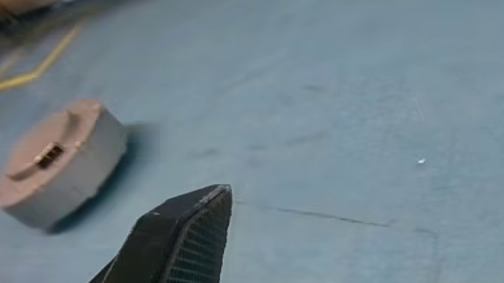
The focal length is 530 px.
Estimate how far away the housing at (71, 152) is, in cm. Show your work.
Actual size ≈ 8.7 cm
Edges: (10, 214), (111, 113)
Size in pixels = √((111 − 10)² + (214 − 113)²) = 143 px
Depth = focal length × actual size ÷ size in pixels = 530 × 8.7 ÷ 143 = 32.2 cm
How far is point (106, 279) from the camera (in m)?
0.071
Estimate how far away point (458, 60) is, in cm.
24.9
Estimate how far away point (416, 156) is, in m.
0.223
